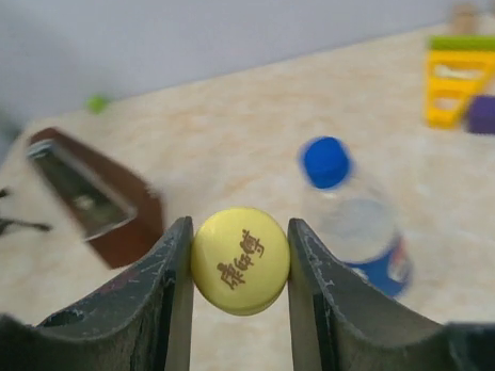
Operator: Which way could the blue label at (383, 271) slide in the image and risk hitting the yellow cap at (241, 252), left or right?
Robot: Left.
Operator: To approach the yellow cap at (241, 252) from the side facing the blue label at (383, 271), do I come in from the right or left, in the camera view?
Robot: Right.
Operator: Is it true that the blue label at (383, 271) is closer to the camera than the yellow cap at (241, 252)?
Robot: No.
Operator: Suppose a person claims the yellow cap at (241, 252) is farther from the lens than the blue label at (383, 271). Is that person right or wrong?
Robot: Wrong.
